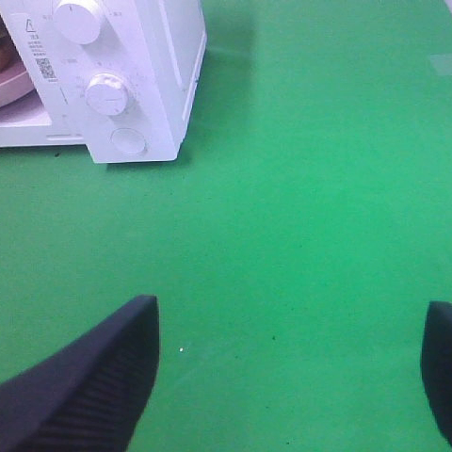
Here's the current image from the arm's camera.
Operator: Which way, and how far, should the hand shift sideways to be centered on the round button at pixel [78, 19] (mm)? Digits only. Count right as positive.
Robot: -171
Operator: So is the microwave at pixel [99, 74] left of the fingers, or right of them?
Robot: left
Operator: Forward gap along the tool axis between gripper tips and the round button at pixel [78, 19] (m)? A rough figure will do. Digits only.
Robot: 0.32
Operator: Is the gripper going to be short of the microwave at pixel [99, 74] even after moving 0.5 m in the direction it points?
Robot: No.
